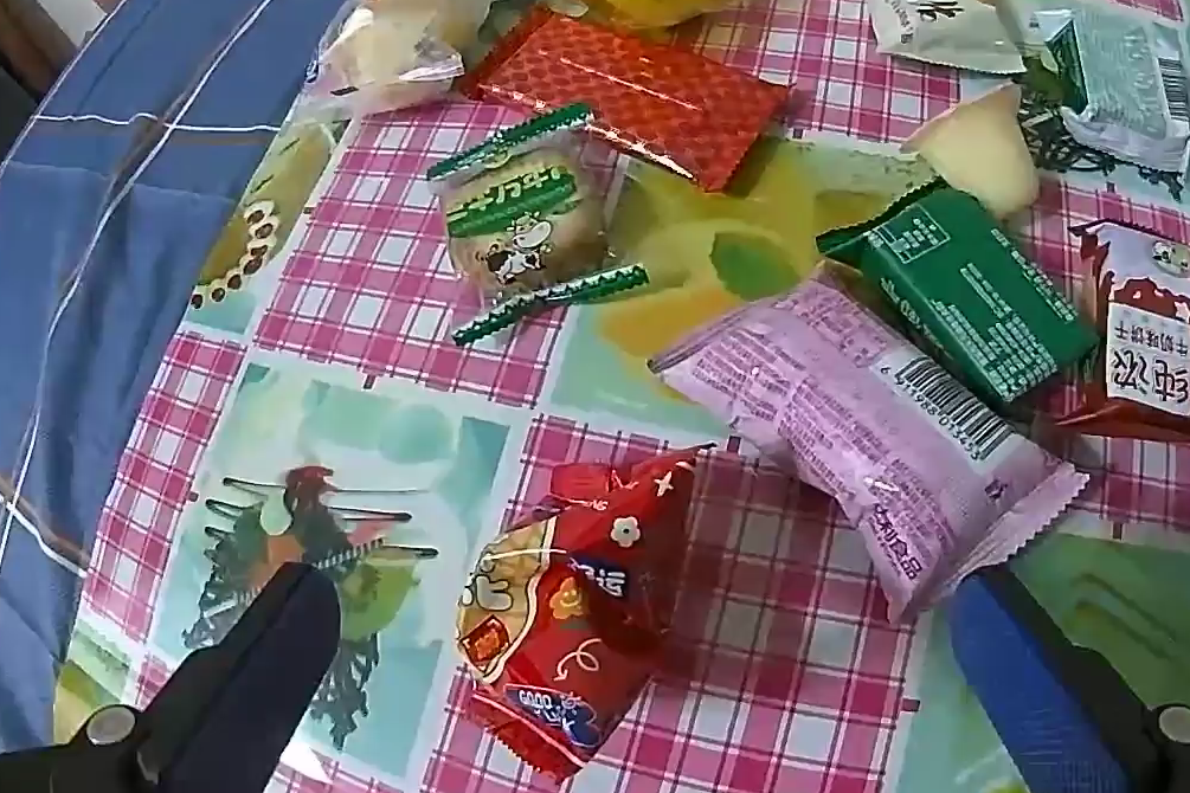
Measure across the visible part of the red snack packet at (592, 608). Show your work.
Physical size ~ 4.7 cm
Opposite edges: (466, 588), (671, 622)
Apparent size = sqrt((671 - 466)**2 + (622 - 588)**2) = 208 px
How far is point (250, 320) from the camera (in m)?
0.254
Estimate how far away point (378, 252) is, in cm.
25.7
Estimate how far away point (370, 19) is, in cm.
24.4
